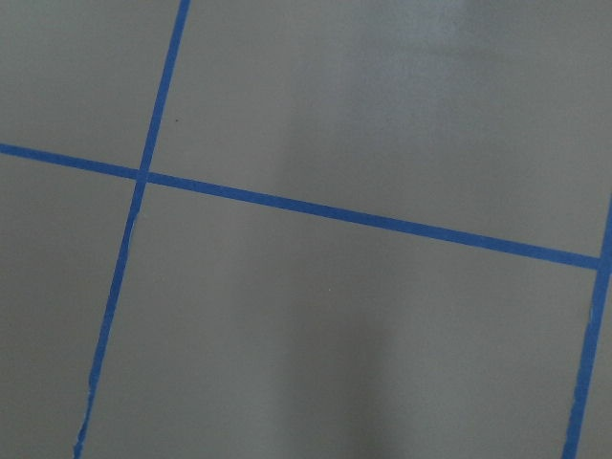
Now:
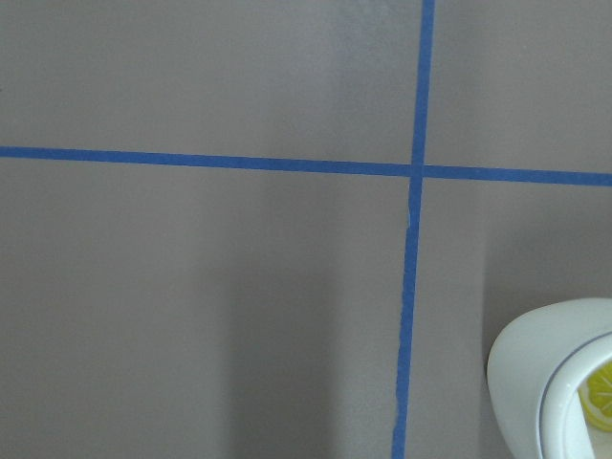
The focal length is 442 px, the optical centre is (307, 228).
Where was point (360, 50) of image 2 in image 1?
[557, 132]
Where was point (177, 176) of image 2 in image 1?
[347, 232]
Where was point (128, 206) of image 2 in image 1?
[293, 255]
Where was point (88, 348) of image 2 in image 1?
[234, 392]
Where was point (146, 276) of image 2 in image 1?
[303, 329]
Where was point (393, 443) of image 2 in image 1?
out of view
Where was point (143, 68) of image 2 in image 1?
[325, 119]
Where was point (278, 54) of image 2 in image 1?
[469, 125]
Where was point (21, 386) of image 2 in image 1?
[160, 419]
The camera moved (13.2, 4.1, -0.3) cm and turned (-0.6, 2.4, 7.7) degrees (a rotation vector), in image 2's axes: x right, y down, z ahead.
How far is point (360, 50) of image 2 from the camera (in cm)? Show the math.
Match in image 1: (557, 132)
Lens distortion: small
Without the rotation = (557, 132) rotated by (0.6, -2.4, -7.7) degrees = (519, 98)
Parallax in x = 519 - 360 = 159 px
Pixels from centre = 519 - 307 = 212 px
Depth = (focal length × move right - pixels from centre × move ahead) / parallax = (442 × 13.2 - 212 × (-0.3)) / 159 = (5834.4 - (-63.6)) / 159 = 5898 / 159 = 37.1 cm
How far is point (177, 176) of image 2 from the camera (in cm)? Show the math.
Match in image 1: (347, 232)
Lens distortion: small
Without the rotation = (347, 232) rotated by (0.6, -2.4, -7.7) degrees = (328, 223)
Parallax in x = 328 - 177 = 151 px
Pixels from centre = 328 - 307 = 21 px
Depth = (focal length × move right - pixels from centre × move ahead) / parallax = (442 × 13.2 - 21 × (-0.3)) / 151 = (5834.4 - (-6.3)) / 151 = 5840.7 / 151 = 38.7 cm
